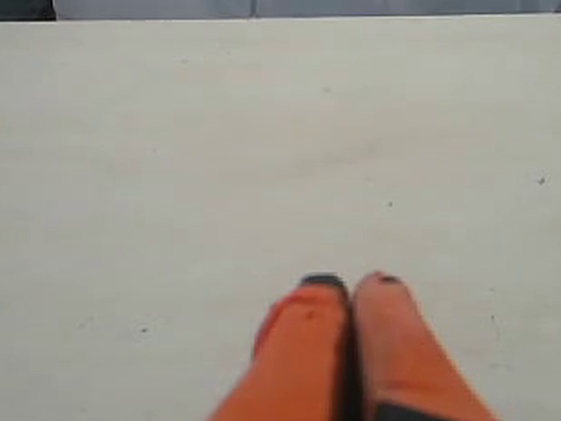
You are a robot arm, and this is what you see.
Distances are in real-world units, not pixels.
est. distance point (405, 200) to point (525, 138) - 96 millimeters
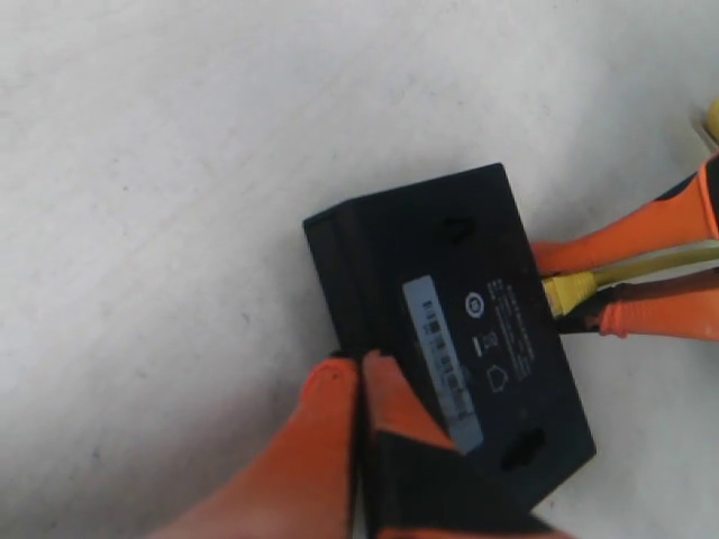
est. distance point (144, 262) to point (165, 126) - 30 millimeters
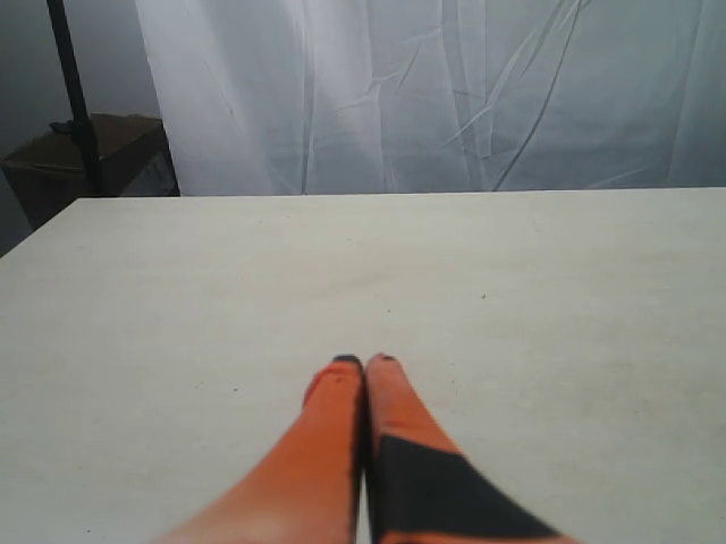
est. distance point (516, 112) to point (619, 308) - 399 millimeters
